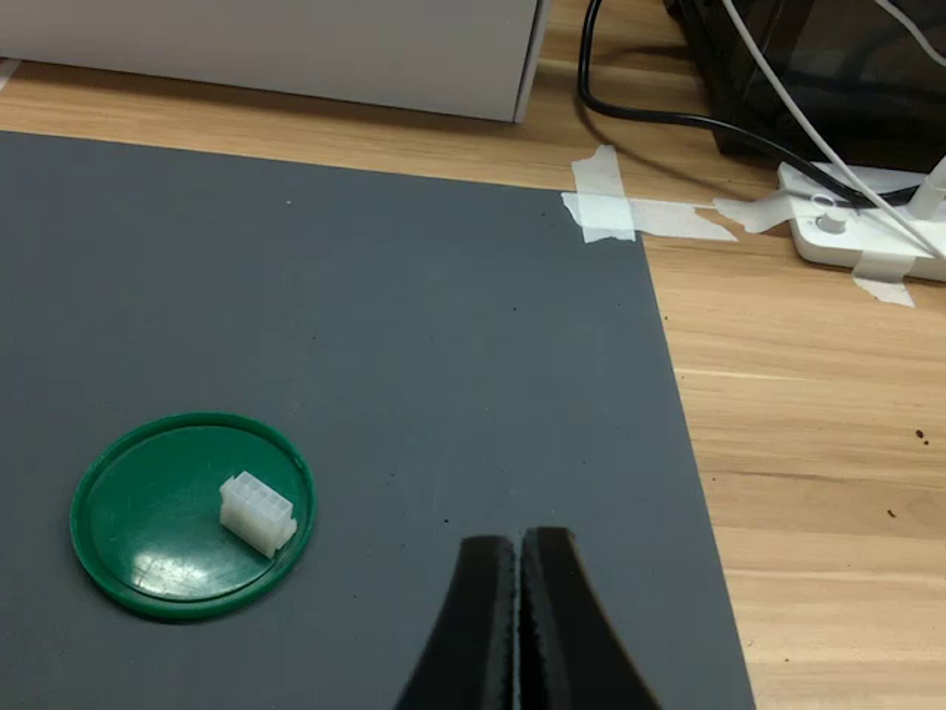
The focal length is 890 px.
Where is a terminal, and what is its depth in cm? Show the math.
Position in the image: (257, 512)
Edges: (221, 488), (289, 537)
Size in the image = √((289 - 221)² + (537 - 488)²) = 84 px
Real size ≈ 3.1 cm
Distance from the camera = focal length × real size / size in the image = 890 × 3.1 / 84 = 32.8 cm
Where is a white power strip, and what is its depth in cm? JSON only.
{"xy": [859, 230], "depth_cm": 50.5}
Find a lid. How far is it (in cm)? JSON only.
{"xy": [147, 568], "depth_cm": 31.9}
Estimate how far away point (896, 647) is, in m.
0.34
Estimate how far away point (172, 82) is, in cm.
53.1
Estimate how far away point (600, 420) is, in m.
0.40
